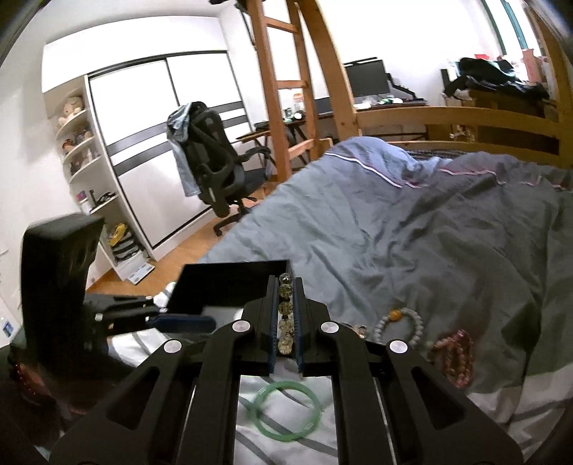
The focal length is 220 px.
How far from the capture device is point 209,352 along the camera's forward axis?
0.212 feet

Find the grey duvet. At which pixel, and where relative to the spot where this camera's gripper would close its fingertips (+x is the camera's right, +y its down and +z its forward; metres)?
(412,233), offset (0.220, -0.035, 0.215)

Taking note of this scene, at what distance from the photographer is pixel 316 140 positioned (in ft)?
3.06

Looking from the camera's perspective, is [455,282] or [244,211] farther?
[244,211]

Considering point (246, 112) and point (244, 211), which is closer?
point (244, 211)

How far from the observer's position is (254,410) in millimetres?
176

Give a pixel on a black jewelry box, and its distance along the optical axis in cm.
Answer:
[222,283], 32.9 cm

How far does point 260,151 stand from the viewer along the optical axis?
161.1cm

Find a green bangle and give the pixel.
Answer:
[287, 411]

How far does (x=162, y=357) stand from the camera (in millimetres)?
58

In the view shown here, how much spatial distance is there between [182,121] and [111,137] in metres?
0.91

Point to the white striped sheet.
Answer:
[294,451]

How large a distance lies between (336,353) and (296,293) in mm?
42

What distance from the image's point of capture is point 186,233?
2047mm

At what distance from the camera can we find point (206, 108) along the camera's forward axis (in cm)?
122.6

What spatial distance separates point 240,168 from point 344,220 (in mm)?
1180

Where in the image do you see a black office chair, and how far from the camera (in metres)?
[215,157], 1.422 metres

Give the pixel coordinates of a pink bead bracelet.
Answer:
[453,354]

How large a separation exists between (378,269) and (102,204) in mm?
2119

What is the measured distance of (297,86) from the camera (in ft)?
2.44

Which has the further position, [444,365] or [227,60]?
[227,60]

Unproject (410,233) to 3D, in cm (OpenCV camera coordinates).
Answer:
(21.8, 0.2, 34.6)

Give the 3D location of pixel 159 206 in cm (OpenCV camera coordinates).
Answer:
(-119.1, -23.6, 183.7)
